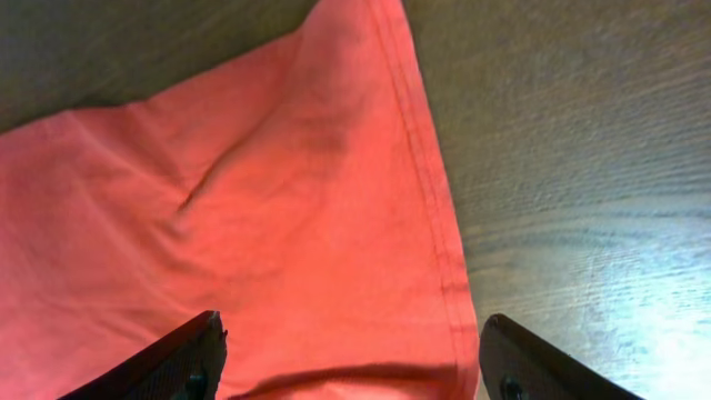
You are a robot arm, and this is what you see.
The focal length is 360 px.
Tell me which way, left or right, the TCP should go for the red-orange cloth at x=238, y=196.
(1) right
(2) left
=> (2)
Along the line the hand is pointing, how far ahead of the fingertips does the red-orange cloth lie?
(1) 60 millimeters
(2) 131 millimeters
=> (2)
